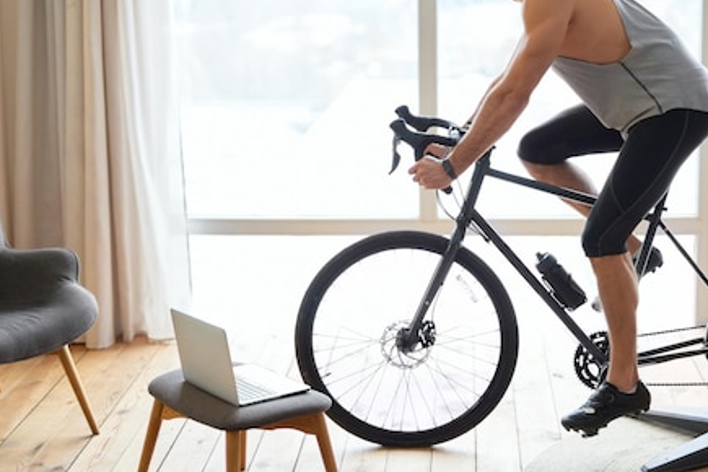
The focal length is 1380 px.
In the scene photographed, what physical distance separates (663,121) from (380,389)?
1273mm

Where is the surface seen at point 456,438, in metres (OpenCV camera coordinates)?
(0.28, 0.56, 3.81)

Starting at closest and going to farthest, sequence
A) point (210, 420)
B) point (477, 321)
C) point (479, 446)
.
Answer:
point (210, 420) → point (479, 446) → point (477, 321)

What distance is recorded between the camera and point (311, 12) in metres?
4.80

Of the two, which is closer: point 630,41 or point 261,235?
point 630,41

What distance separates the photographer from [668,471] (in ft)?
10.9

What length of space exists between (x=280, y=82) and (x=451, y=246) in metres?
1.50

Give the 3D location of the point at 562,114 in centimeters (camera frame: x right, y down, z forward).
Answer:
(55, -32, 363)

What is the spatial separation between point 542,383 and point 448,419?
0.59 m

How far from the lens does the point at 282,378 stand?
331 centimetres

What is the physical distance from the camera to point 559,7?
3183mm

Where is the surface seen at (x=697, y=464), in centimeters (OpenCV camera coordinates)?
(83, 56, 335)

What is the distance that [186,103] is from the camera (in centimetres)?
493

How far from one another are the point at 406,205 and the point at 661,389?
1.18 m

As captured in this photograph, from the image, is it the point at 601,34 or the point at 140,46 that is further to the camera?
the point at 140,46

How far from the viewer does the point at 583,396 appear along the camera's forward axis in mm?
4202

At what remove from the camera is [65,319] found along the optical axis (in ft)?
12.4

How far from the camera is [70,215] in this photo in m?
4.75

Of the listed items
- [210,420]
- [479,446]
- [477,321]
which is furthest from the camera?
[477,321]

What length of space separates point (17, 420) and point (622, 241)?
6.12ft

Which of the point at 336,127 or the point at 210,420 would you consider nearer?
the point at 210,420

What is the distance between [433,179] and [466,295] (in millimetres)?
706

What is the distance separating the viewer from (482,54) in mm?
4758
